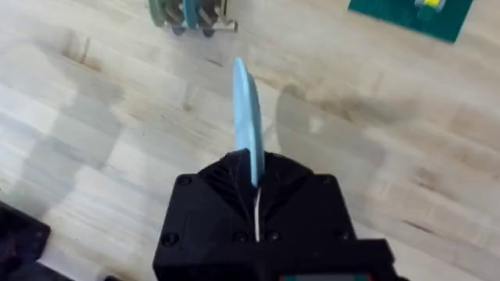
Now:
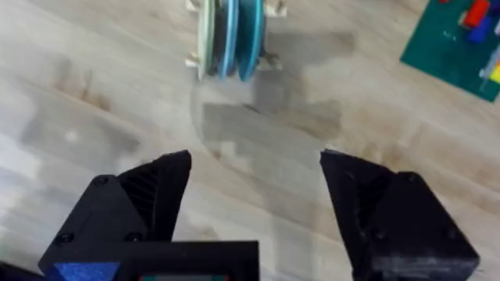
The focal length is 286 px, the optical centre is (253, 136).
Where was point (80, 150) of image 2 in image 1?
[77, 105]
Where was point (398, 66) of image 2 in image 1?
[347, 14]
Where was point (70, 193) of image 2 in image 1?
[68, 143]
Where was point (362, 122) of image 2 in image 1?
[318, 71]
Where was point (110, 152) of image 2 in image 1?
[100, 106]
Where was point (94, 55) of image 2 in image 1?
[91, 26]
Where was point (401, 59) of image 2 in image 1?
[349, 7]
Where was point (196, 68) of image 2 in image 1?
[168, 31]
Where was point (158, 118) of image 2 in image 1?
[137, 75]
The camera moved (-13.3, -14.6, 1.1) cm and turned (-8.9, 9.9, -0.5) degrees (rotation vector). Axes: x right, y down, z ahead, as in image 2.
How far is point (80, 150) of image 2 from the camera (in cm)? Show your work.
Same point in image 1: (77, 105)
Lens distortion: small
Corrected for the turn = (77, 105) rotated by (8.9, -9.9, 0.5) degrees = (-7, 49)
Disparity in y = 49 - 150 = -101 px
Pixels from centre = 49 - 136 = -87 px
Depth = (focal length · move down - pixels from centre · move ahead) / disparity = (286 · (-14.6) - (-87) · 1.1) / (-101) = (-4175.6 - (-95.7)) / (-101) = -4079.9 / (-101) = 40.4 cm
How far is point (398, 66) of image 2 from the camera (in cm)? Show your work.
Same point in image 1: (347, 14)
Lens distortion: small
Corrected for the turn = (347, 14) rotated by (8.9, -9.9, 0.5) degrees = (301, -35)
Disparity in y = -35 - 66 = -101 px
Pixels from centre = -35 - 136 = -171 px
Depth = (focal length · move down - pixels from centre · move ahead) / disparity = (286 · (-14.6) - (-171) · 1.1) / (-101) = (-4175.6 - (-188.1)) / (-101) = -3987.5 / (-101) = 39.5 cm
